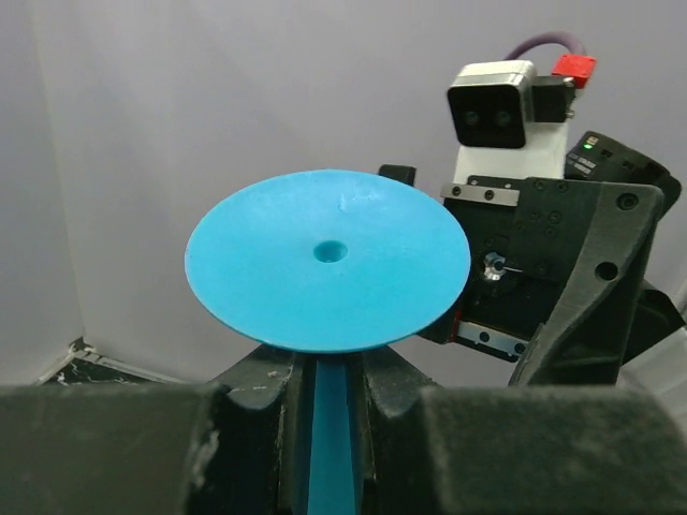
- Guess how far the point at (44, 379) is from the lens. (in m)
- about 0.809 m
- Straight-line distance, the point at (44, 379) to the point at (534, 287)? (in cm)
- about 92.0 cm
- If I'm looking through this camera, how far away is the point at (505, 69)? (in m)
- about 0.216 m
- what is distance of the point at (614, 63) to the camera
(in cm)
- about 47.9 cm
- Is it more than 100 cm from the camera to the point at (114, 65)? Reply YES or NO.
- NO
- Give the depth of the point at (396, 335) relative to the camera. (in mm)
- about 91 mm
